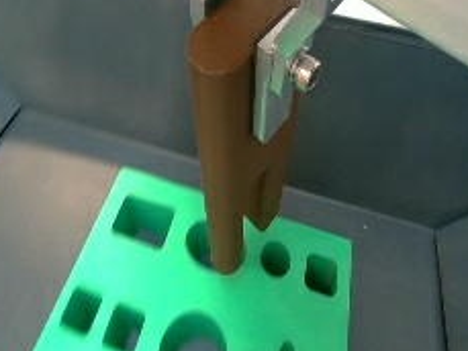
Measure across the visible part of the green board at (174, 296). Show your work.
Physical size ≈ 23.5 cm
Opposite edges: (60, 296), (348, 296)
Size in the image = 348 − 60 = 288 px
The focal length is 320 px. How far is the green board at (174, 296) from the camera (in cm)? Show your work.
Distance = focal length × physical size ÷ size in the image = 320 × 23.5 ÷ 288 = 26.1 cm
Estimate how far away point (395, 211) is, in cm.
34.7
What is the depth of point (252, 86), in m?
0.124
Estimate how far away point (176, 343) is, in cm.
27.5
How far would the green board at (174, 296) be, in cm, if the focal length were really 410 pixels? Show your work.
Distance = focal length × physical size ÷ size in the image = 410 × 23.5 ÷ 288 = 33.5 cm
